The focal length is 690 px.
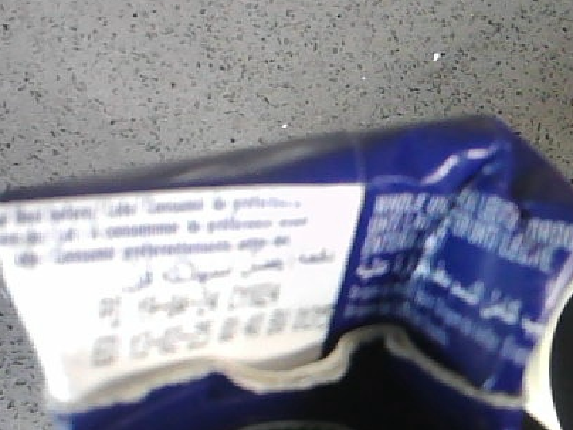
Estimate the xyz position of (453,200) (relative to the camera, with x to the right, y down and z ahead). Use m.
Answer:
(0.018, -0.002, 0.074)

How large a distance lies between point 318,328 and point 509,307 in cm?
2.1

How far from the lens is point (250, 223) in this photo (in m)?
0.065

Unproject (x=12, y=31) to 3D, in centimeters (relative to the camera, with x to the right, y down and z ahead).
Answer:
(-11.7, -7.8, 30.5)

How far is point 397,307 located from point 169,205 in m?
0.033

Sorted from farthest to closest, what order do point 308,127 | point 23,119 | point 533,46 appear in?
1. point 533,46
2. point 308,127
3. point 23,119

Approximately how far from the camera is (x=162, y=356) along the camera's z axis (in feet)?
0.229

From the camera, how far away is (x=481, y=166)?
7.2 centimetres

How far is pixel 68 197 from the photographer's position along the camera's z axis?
0.057 metres

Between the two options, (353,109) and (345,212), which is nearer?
(345,212)

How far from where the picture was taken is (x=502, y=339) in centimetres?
7.3

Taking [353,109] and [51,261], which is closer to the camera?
[51,261]

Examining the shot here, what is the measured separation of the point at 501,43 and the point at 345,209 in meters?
0.307

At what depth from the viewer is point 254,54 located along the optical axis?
1.066 feet

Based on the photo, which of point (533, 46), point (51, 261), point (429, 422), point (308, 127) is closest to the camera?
point (51, 261)

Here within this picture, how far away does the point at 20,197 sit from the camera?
0.056 metres

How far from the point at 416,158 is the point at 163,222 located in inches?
1.05

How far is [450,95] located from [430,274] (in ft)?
0.895

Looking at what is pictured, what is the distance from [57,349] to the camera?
0.209 feet

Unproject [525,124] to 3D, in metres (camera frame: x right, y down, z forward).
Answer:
(0.118, -0.045, 0.338)

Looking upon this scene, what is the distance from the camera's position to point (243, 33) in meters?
0.326

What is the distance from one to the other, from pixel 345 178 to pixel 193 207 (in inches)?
0.60

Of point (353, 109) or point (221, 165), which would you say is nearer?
point (221, 165)
